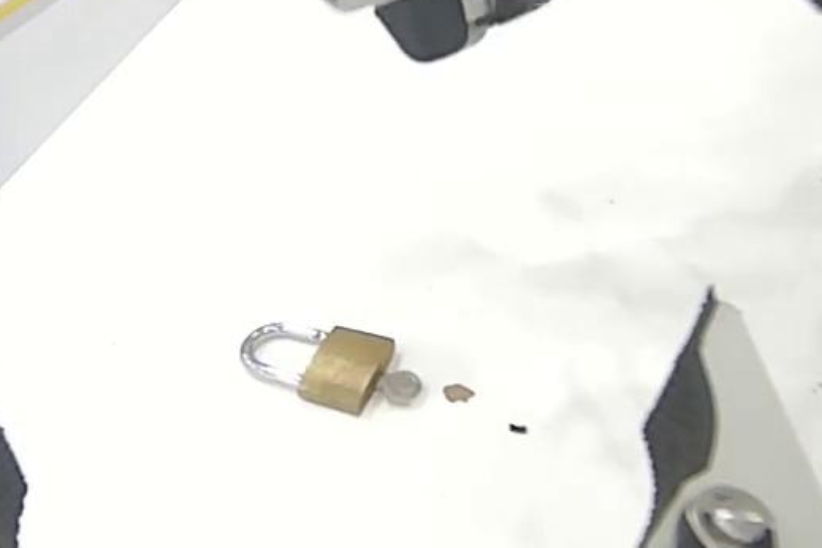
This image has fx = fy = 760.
the brass padlock located at (350, 363) distance from viewpoint	36cm.
the brass padlock located at (350, 363) long side	10cm.
